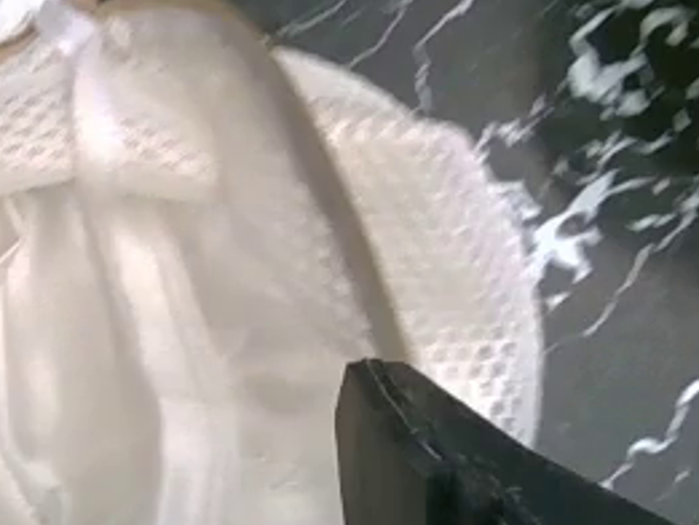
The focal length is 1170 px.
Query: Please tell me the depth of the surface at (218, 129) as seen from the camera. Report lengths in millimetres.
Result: Around 234 mm.
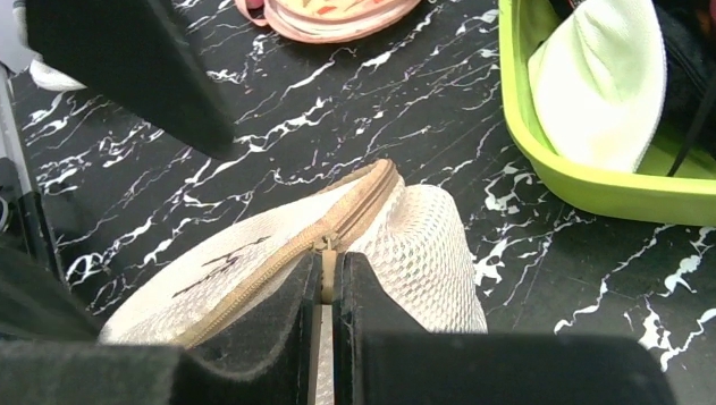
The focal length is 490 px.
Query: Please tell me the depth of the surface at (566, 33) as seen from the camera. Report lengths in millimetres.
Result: Around 342 mm.
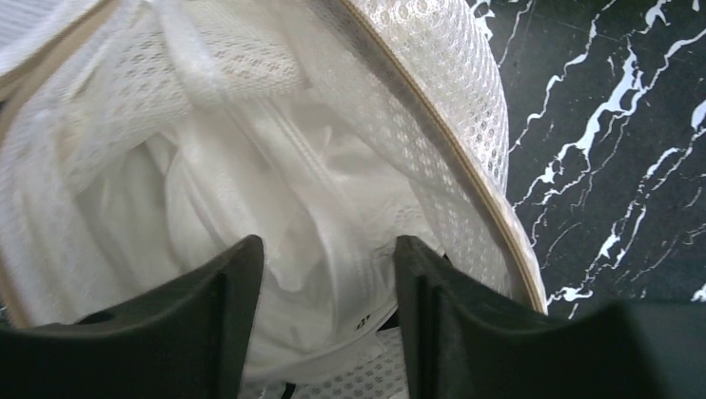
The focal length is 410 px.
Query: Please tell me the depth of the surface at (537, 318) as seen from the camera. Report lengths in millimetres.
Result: Around 74 mm.
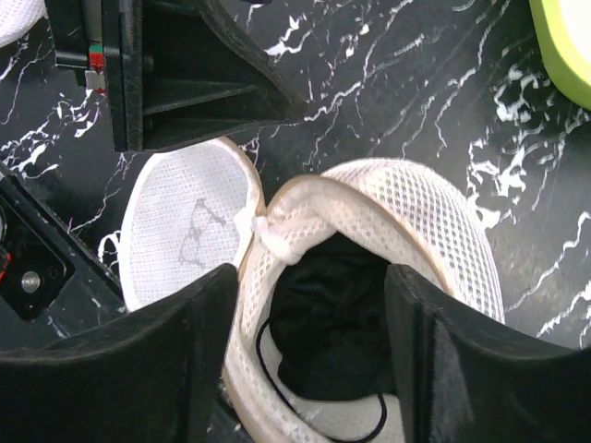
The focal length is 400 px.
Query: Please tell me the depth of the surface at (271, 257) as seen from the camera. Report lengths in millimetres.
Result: Around 236 mm.
